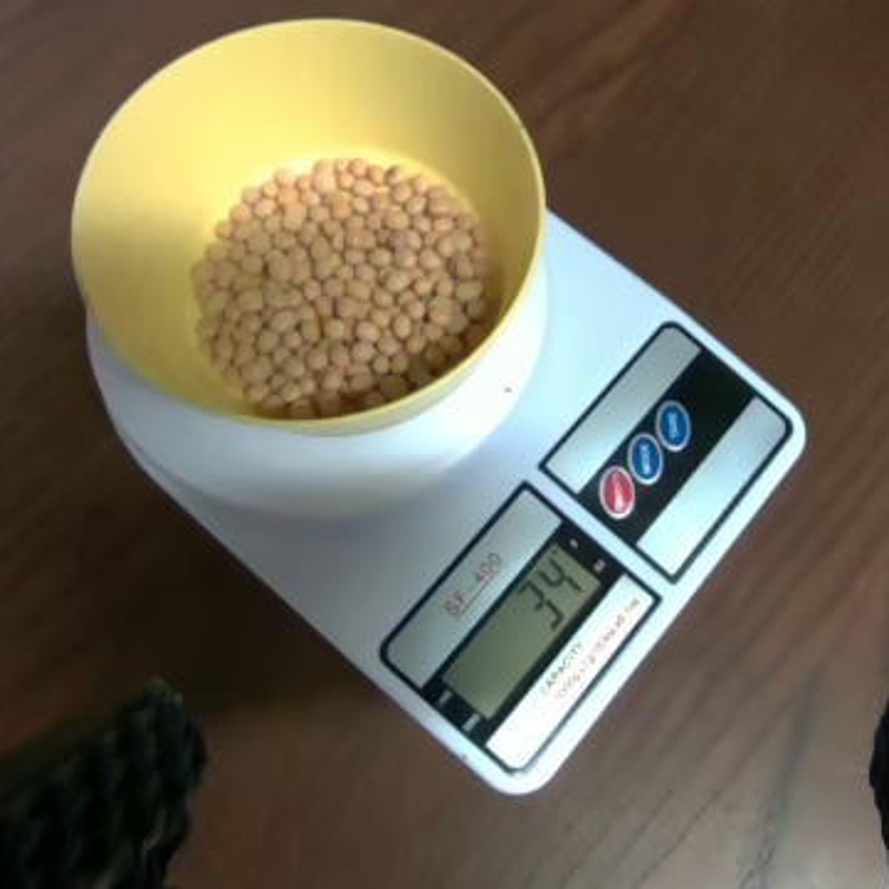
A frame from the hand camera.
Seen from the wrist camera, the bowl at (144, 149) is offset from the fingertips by 4.3 in left.
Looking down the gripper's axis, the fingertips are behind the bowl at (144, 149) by 6.2 in.
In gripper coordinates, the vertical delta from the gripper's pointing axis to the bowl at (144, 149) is 1.9 in up.
